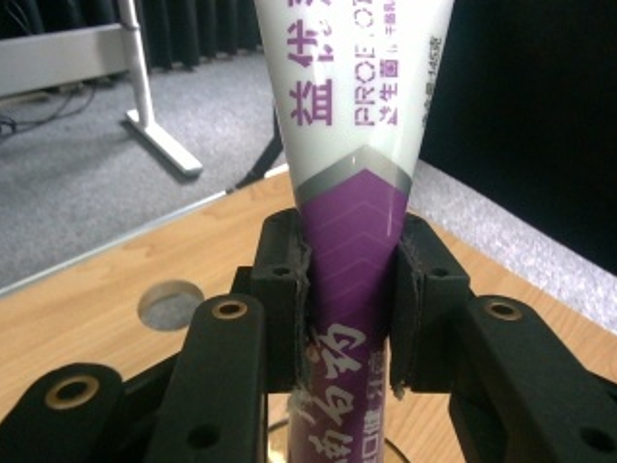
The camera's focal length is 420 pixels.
Operator: At which pixel can you see the tube, and how far away, in m?
Robot: (348, 145), 0.08 m
Operator: Is it the case that the point at (579, 215) is closer to the camera than the point at (336, 182)?
Robot: No.
